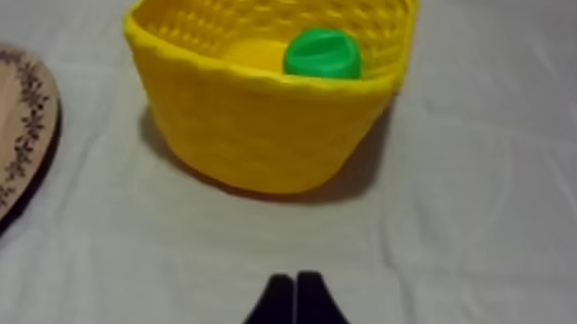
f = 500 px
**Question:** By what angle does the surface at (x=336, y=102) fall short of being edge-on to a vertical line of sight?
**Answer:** 6°

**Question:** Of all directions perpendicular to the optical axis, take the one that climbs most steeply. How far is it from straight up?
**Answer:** 44°

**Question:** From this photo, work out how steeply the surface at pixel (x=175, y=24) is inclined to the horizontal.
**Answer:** 80°

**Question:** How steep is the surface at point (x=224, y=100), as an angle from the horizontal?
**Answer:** 83°

